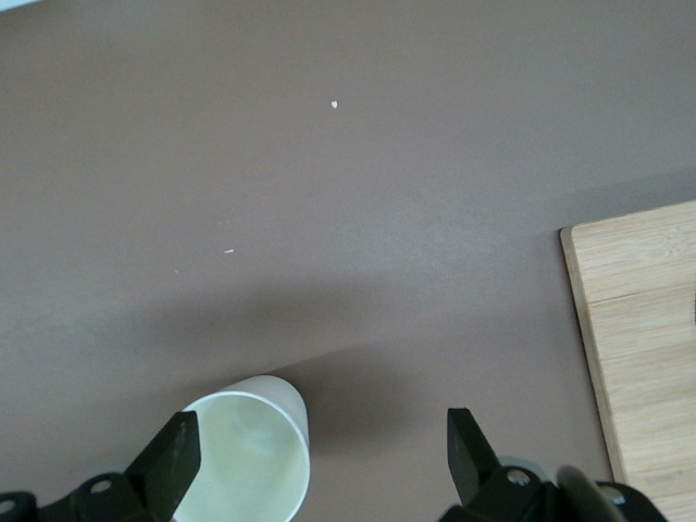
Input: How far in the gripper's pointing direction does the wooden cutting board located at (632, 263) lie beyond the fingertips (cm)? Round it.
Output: Around 11 cm to go.
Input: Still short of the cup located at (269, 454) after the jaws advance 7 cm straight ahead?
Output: Yes
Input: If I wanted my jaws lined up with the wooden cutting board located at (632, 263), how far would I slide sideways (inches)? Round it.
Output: For the wooden cutting board located at (632, 263): 8 in to the right.
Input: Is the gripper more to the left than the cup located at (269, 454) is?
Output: No
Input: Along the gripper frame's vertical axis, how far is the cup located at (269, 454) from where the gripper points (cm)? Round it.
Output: For the arm to point straight at the cup located at (269, 454), its up/down shift in the end effector's frame is 8 cm down.
